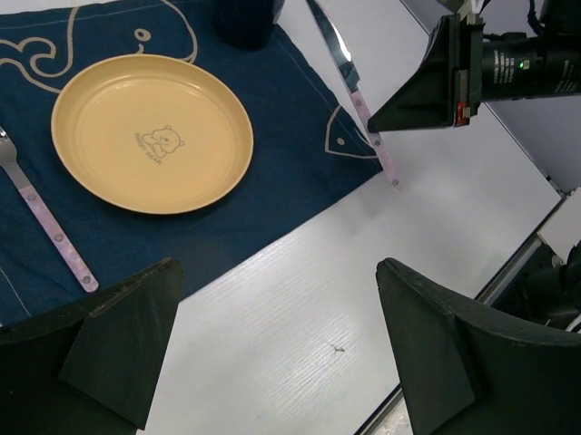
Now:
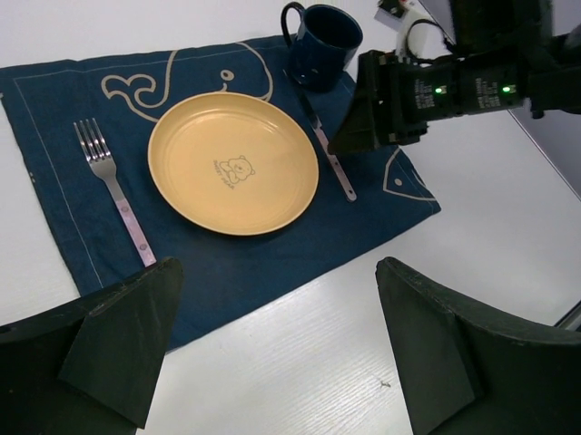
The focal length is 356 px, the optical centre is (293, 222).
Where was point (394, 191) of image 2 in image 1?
[337, 151]
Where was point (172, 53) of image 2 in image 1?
[73, 10]
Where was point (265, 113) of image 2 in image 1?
[190, 76]
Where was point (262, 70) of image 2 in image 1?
[184, 27]
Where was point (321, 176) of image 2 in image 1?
[257, 141]
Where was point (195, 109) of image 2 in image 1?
[106, 75]
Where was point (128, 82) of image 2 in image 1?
[20, 48]
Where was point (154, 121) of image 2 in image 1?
[57, 93]
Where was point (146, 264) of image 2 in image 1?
[66, 257]
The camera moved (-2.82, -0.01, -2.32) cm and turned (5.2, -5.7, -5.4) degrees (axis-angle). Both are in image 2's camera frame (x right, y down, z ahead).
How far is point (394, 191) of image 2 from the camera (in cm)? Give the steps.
In image 1: (337, 151)
Lens distortion: small
With the camera's turn undone = (337, 151) rotated by (-5.2, 5.7, 5.4) degrees = (378, 189)
Disparity in x = 378 - 394 = -16 px
Pixels from centre = 378 - 293 = 85 px
Depth = (focal length × move right - pixels from centre × move ahead) / disparity = (356 × (-2.82) - 85 × (-2.32)) / (-16) = (-1003.92 - (-197.2)) / (-16) = -806.72 / (-16) = 50.4 cm
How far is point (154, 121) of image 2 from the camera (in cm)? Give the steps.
In image 1: (57, 93)
Lens distortion: small
With the camera's turn undone = (57, 93) rotated by (-5.2, 5.7, 5.4) degrees = (121, 116)
Disparity in x = 121 - 154 = -33 px
Pixels from centre = 121 - 293 = -172 px
Depth = (focal length × move right - pixels from centre × move ahead) / disparity = (356 × (-2.82) - (-172) × (-2.32)) / (-33) = (-1003.92 - 399.04) / (-33) = -1402.96 / (-33) = 42.5 cm
